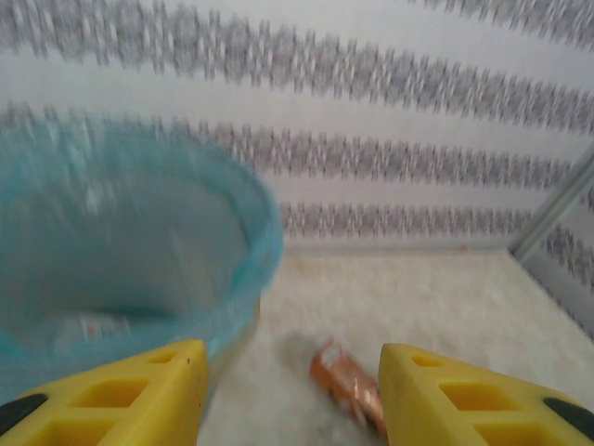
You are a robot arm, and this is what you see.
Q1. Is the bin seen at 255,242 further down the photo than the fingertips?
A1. No.

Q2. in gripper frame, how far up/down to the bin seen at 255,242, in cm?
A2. 5.9 centimeters down.

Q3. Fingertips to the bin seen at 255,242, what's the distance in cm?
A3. 18.3 centimeters.

